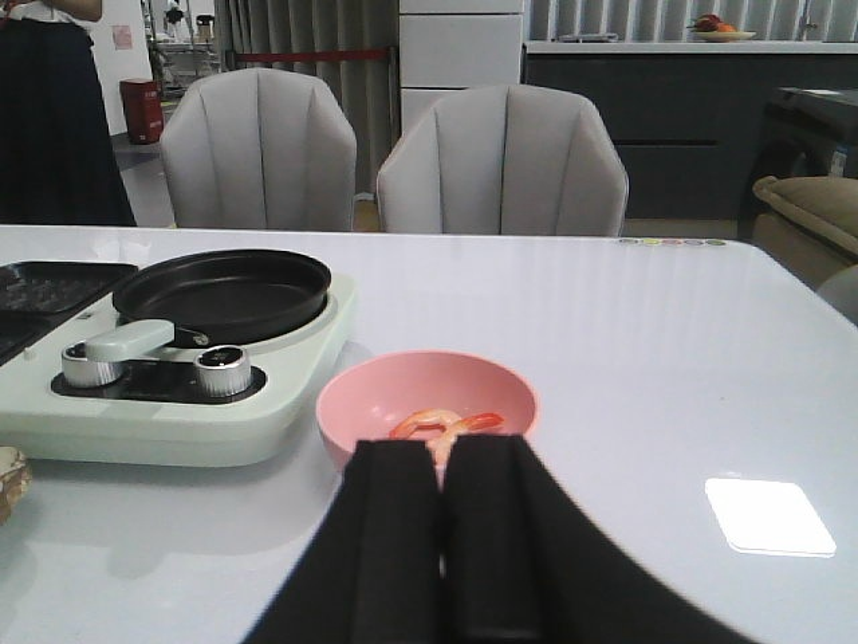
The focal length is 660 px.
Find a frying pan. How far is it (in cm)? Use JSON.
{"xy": [243, 295], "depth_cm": 55.8}
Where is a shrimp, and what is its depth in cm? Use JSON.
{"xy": [431, 419], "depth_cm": 44.3}
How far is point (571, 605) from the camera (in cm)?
7.0
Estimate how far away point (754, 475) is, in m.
0.427
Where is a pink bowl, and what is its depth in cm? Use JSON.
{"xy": [373, 395], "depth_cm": 43.5}
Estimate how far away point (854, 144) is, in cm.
159.4
